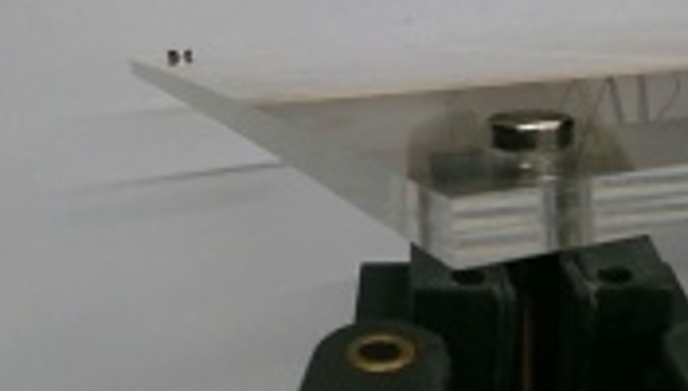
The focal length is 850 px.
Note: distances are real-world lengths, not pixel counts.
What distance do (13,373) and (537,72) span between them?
258 millimetres

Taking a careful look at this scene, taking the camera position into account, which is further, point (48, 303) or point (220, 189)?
point (220, 189)

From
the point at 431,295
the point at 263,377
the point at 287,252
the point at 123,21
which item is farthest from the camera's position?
the point at 123,21

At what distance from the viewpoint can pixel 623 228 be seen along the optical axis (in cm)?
7.8

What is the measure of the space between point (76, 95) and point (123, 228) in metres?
0.081

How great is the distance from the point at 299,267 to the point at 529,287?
200mm

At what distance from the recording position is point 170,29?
39.0cm

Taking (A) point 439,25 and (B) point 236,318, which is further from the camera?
(A) point 439,25

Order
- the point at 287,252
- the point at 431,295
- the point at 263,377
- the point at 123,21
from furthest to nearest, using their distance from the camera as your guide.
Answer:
the point at 123,21 → the point at 287,252 → the point at 263,377 → the point at 431,295

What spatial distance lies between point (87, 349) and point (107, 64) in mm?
153

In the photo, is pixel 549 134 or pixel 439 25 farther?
pixel 439 25

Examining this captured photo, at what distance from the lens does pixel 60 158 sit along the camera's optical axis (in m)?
0.317

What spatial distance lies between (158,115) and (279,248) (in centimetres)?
8.8

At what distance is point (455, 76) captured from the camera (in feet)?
1.261

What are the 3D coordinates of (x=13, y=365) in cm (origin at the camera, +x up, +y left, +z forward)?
(-4.7, 9.2, 24.8)

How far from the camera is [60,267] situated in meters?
0.277

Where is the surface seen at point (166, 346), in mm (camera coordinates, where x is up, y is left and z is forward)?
(-44, 52, 257)

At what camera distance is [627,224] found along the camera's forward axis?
78 millimetres

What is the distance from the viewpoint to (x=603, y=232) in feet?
0.256

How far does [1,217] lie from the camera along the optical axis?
0.957 ft

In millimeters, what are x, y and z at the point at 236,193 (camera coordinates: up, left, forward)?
(1, 38, 310)

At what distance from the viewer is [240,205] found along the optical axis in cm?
30.6

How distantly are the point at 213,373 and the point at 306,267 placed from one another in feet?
0.166
